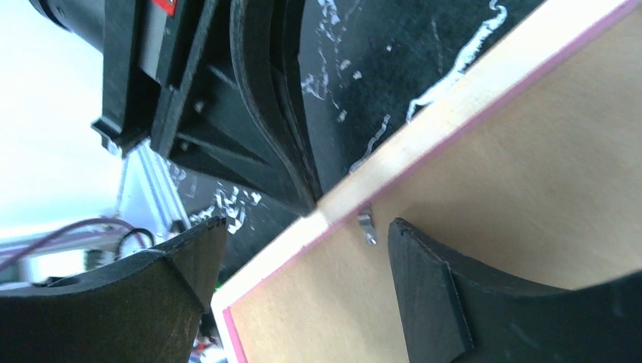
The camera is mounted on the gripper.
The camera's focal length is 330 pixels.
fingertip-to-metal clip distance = 3.5 centimeters
